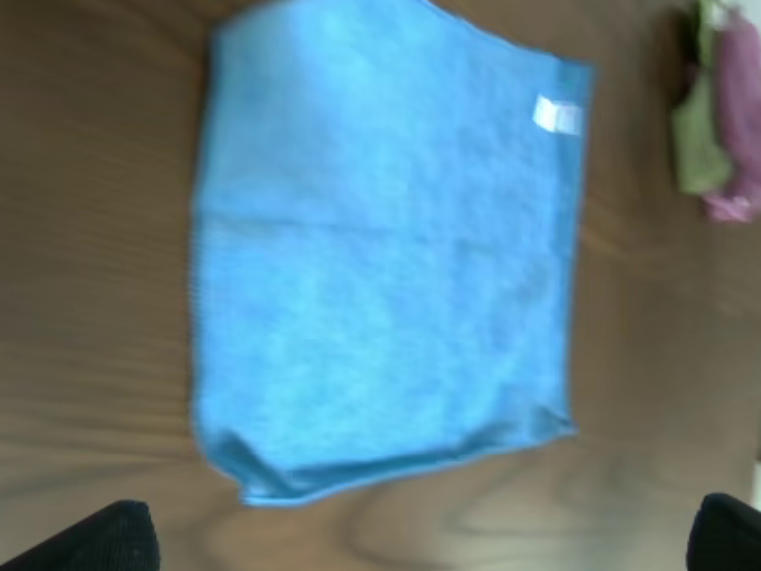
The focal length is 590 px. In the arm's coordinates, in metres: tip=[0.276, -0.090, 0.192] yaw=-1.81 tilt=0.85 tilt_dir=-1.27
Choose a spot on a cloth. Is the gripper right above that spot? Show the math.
Cloth: pixel (390, 171)
Spot straight below the gripper: (65, 375)
Offset right in the picture: about 0.174 m
Offset up in the picture: about 0.107 m
Picture right, in the arm's axes = (cos(yaw), sin(yaw)) = (cos(-1.81), sin(-1.81)) = (-0.237, -0.972)
Picture up, in the arm's axes = (-sin(yaw), cos(yaw)) = (0.972, -0.237)
Move = offset right * picture right + offset up * picture up = 0.174 * (-0.237, -0.972) + 0.107 * (0.972, -0.237) = (0.063, -0.194) m
Goal = tip + move = (0.276, -0.090) + (0.063, -0.194) = (0.339, -0.284) m
Distance to move = sqrt(0.063^2 + (-0.194)^2) = 0.204 m
Lined up (within 0.02 m)? 0.204 >= 0.02, so no
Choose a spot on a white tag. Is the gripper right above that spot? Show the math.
White tag: pixel (557, 114)
Spot straight below the gripper: (65, 375)
Offset right in the picture: about 0.353 m
Offset up in the picture: about 0.179 m
Picture right, in the arm's axes = (cos(yaw), sin(yaw)) = (cos(-1.81), sin(-1.81)) = (-0.237, -0.972)
Picture up, in the arm's axes = (-sin(yaw), cos(yaw)) = (0.972, -0.237)
Move = offset right * picture right + offset up * picture up = 0.353 * (-0.237, -0.972) + 0.179 * (0.972, -0.237) = (0.090, -0.386) m
Goal = tip + move = (0.276, -0.090) + (0.090, -0.386) = (0.366, -0.476) m
Distance to move = sqrt(0.090^2 + (-0.386)^2) = 0.396 m
Lined up (within 0.02 m)? 0.396 >= 0.02, so no
